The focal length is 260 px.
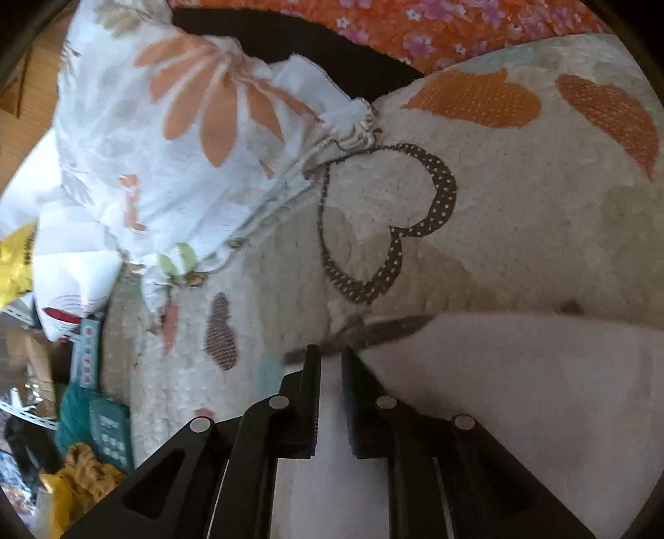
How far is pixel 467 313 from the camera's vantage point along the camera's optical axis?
0.101m

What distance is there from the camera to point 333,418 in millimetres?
131

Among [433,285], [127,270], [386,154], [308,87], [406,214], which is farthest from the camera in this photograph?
[127,270]

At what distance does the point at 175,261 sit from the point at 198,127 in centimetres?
19.5

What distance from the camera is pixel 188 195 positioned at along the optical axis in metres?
0.220

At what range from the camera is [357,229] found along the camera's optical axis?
0.163 meters

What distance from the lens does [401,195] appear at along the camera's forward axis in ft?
0.484

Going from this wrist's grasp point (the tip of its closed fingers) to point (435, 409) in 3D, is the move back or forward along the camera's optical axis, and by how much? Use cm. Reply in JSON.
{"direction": "back", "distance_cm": 3.5}

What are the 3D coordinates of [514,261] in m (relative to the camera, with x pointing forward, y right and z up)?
(0.093, 0.084, 0.011)

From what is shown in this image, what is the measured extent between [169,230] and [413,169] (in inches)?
10.64

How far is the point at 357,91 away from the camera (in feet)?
0.685

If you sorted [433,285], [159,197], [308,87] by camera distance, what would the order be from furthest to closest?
[159,197] → [308,87] → [433,285]

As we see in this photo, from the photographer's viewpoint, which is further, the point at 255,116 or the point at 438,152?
the point at 255,116

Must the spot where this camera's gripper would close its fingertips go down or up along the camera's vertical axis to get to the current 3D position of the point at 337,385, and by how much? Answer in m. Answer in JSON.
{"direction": "down", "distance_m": 0.020}

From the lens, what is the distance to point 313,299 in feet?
0.567

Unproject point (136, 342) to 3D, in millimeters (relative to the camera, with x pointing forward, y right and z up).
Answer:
(454, -441, -133)

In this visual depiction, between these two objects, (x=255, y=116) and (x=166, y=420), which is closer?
(x=255, y=116)

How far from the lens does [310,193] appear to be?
20.4 cm

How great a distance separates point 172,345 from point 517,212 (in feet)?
1.382

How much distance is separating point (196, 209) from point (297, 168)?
0.116 m

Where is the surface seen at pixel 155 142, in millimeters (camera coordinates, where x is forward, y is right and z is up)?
(174, -166, 136)

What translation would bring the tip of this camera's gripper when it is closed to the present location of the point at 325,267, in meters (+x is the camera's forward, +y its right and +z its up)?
(0.044, -0.003, 0.048)

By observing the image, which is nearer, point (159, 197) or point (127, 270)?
point (159, 197)

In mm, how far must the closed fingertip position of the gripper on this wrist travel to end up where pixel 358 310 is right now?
31

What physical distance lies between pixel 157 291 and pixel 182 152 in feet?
0.897

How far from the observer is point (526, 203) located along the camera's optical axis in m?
0.097

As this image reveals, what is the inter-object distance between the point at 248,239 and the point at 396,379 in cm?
19.6
